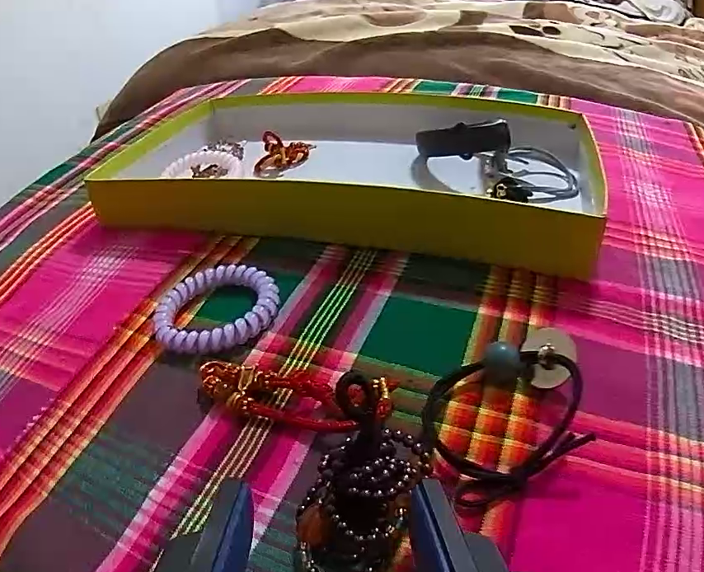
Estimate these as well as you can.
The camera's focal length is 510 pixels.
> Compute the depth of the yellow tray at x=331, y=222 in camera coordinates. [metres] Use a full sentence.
The distance from the camera to the yellow tray at x=331, y=222 is 0.233m.
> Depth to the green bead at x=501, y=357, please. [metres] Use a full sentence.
The camera sees the green bead at x=501, y=357 at a depth of 0.162m.
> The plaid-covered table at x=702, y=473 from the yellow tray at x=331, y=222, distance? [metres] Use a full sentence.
The actual distance between the plaid-covered table at x=702, y=473 and the yellow tray at x=331, y=222 is close to 0.184m.
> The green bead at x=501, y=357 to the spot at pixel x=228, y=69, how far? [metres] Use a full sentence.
A string stretched from the green bead at x=501, y=357 to the spot at pixel x=228, y=69 would measure 0.846m.
